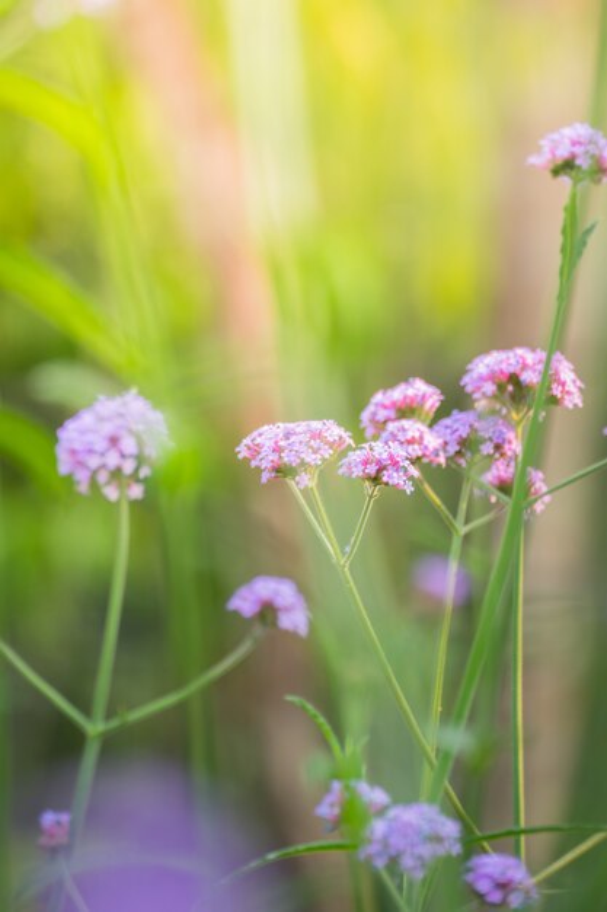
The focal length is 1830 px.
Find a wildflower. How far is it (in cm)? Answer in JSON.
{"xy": [520, 379], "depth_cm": 47.8}
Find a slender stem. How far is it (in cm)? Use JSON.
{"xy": [104, 670], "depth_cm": 51.3}
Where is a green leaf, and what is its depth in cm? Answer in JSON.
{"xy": [319, 724], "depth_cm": 45.0}
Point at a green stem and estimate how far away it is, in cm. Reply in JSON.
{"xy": [516, 507], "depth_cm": 44.4}
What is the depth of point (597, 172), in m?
0.47
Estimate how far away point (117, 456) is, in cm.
47.6
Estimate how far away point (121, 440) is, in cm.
47.9
